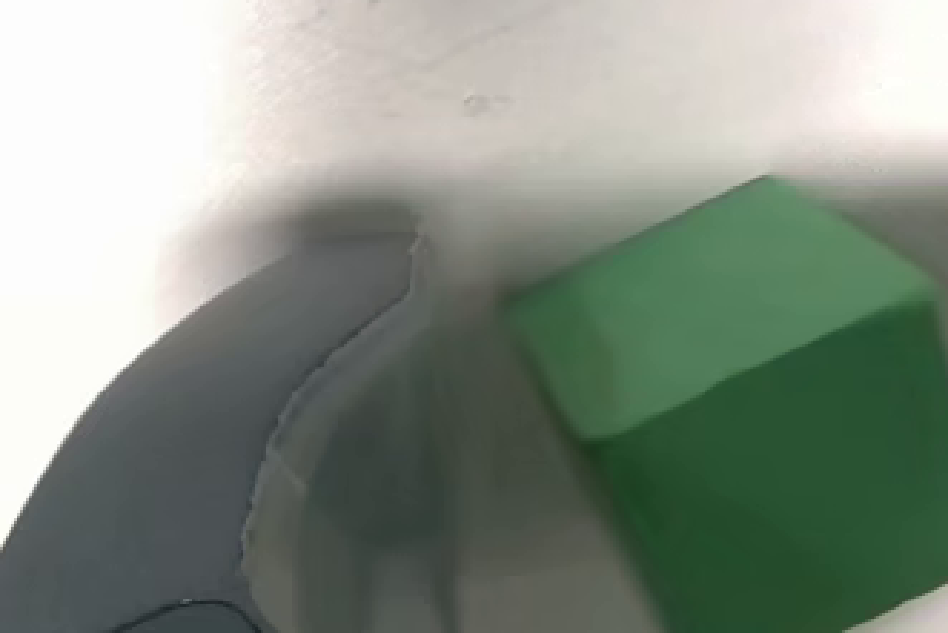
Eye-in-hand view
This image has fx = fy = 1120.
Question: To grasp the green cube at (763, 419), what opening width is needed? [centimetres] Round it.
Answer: Approx. 4 cm

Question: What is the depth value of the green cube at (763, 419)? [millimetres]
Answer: Approx. 115 mm

